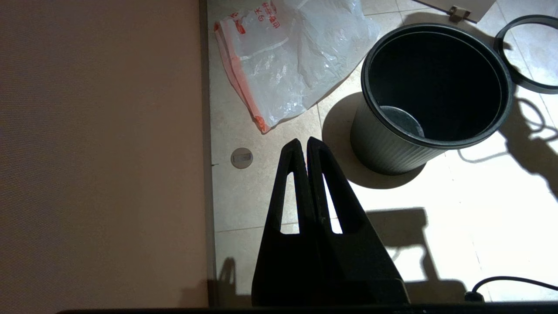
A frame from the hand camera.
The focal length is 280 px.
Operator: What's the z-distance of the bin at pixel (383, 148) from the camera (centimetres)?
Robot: 58.7 cm
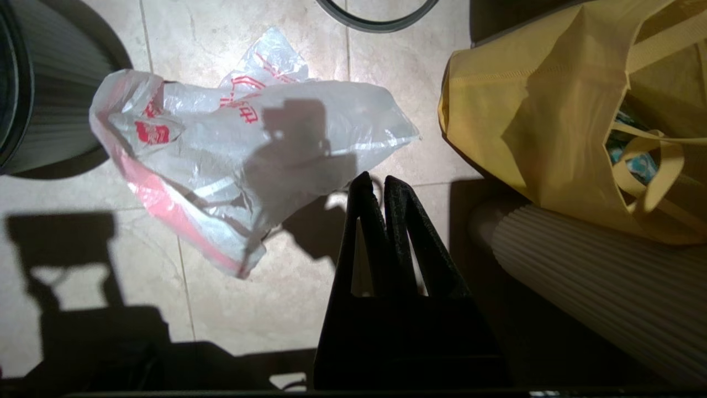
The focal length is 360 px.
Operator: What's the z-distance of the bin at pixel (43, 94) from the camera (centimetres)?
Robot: 32.5 cm
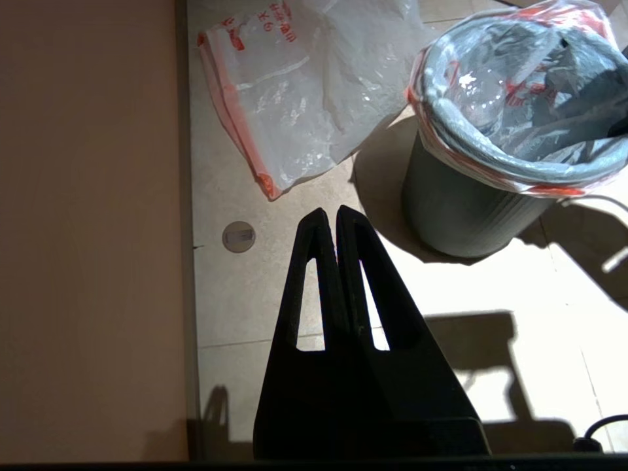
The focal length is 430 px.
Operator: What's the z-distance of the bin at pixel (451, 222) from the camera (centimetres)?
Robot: 64.6 cm
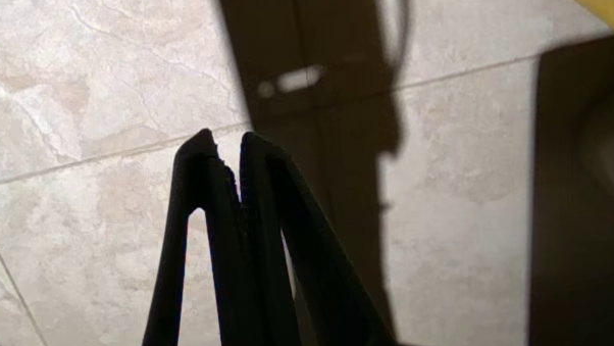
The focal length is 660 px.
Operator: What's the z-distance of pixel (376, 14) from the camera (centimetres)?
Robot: 51.5 cm
